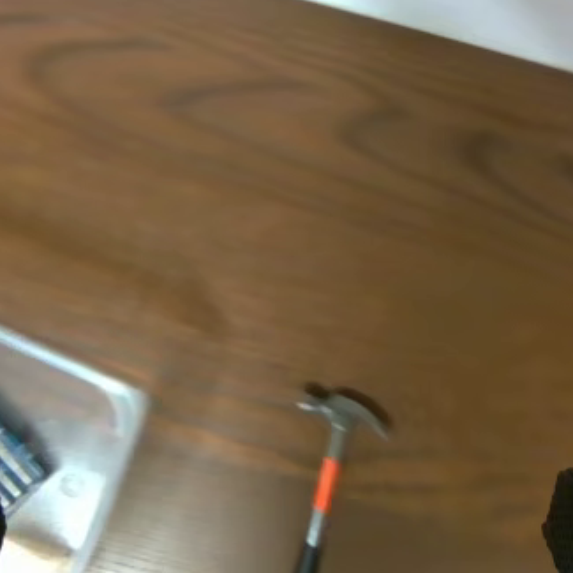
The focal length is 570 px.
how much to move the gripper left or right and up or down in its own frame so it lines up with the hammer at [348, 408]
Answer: Right 0.053m, then down 0.160m.
